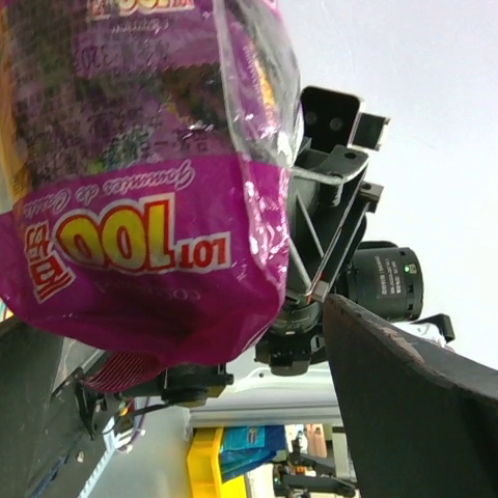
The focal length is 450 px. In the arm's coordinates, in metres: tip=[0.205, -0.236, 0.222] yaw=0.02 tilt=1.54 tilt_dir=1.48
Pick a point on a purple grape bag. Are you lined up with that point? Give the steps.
Purple grape bag: pixel (145, 87)
Where the gripper would land, going straight down: left of the image
Error right in the image ≈ -0.072 m (measured in the arm's xy plane; from this camera angle, the point appears right of the landing spot)
Error up in the image ≈ 0.018 m
Image right, in the arm's axes = (cos(yaw), sin(yaw)) = (cos(0.02), sin(0.02)) = (1.000, 0.020)
Image up, in the arm's axes = (-sin(yaw), cos(yaw)) = (-0.020, 1.000)
Move = error right × image right + error up × image up = -0.072 × (1.000, 0.020) + 0.018 × (-0.020, 1.000) = (-0.072, 0.017) m
New position = tip + move = (0.205, -0.236) + (-0.072, 0.017) = (0.133, -0.219) m
Distance to move = √((-0.072)² + 0.017²) = 0.074 m
Lined up (within 0.02 m)? 0.074 ≥ 0.02, so no
